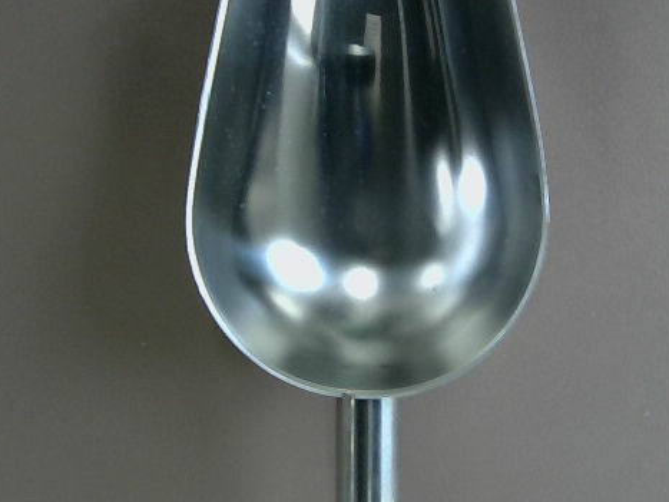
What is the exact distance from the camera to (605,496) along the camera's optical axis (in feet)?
0.80

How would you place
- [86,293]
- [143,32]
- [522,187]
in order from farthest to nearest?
[86,293] > [143,32] > [522,187]

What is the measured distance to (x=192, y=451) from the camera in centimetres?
25.0

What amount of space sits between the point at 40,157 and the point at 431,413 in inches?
6.34

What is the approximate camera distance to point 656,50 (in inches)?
8.01

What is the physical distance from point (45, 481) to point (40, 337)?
0.06 metres

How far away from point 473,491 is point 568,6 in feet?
0.57

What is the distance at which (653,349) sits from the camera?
228 millimetres

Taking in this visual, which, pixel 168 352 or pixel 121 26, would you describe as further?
pixel 168 352

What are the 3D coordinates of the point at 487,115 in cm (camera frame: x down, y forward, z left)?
(-4.0, 19.3, -4.6)

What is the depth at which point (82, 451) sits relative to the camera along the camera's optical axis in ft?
0.83

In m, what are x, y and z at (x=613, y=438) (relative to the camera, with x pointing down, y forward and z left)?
(0.068, 0.237, -0.101)

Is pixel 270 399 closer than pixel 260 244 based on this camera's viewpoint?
No

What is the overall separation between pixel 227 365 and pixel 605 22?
172 mm

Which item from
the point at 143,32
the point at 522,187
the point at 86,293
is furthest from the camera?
the point at 86,293

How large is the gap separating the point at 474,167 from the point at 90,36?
13.0cm

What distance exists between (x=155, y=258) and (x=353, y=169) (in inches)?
3.12

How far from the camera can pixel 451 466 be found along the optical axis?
24.4cm

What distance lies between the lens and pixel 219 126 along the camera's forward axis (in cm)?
19.9

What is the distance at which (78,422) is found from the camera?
25.0 centimetres

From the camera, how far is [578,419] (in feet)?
0.78

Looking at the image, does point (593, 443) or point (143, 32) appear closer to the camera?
point (143, 32)

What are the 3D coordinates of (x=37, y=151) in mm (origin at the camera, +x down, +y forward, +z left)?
(-33, 227, 99)
